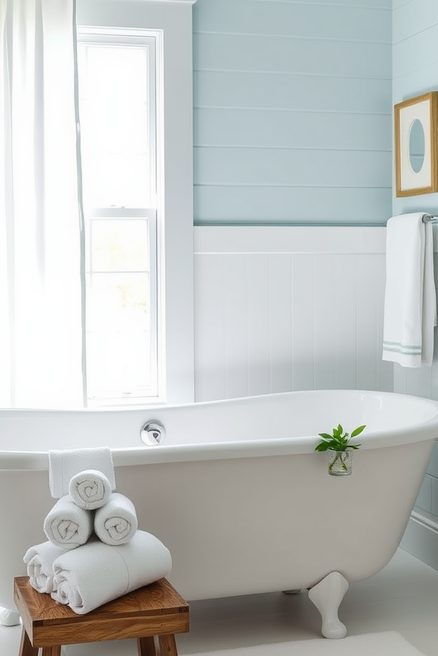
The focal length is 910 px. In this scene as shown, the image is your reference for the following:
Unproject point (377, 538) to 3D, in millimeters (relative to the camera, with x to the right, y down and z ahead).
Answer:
(491, 656, 2850)

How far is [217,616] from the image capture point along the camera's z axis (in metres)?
3.00

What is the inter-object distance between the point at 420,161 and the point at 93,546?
215 cm

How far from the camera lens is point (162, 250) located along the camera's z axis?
3564 millimetres

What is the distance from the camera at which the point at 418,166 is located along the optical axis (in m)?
3.57

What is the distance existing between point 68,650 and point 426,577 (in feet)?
4.57

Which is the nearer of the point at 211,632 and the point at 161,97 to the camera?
the point at 211,632

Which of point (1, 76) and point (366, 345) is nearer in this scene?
point (1, 76)

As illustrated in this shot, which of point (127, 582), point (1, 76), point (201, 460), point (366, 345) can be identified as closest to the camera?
point (127, 582)

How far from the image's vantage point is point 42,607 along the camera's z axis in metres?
2.04

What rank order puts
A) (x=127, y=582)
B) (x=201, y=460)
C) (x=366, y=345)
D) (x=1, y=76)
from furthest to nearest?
(x=366, y=345) > (x=1, y=76) > (x=201, y=460) > (x=127, y=582)

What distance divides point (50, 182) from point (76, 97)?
329 millimetres

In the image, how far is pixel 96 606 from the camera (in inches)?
79.4

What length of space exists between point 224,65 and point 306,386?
4.38 feet

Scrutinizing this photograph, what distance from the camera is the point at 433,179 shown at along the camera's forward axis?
3454mm

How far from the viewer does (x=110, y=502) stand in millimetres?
2128

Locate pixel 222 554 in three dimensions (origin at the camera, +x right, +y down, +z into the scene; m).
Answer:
(0.01, 0.67, 2.68)

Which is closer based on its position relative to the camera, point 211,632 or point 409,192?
point 211,632

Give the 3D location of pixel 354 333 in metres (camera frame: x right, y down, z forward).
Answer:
(0.56, 0.02, 3.82)

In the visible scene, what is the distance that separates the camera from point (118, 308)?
358 centimetres

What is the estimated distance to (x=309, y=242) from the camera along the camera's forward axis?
3.74 metres

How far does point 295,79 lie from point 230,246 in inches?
28.9

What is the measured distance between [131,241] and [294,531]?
1419mm
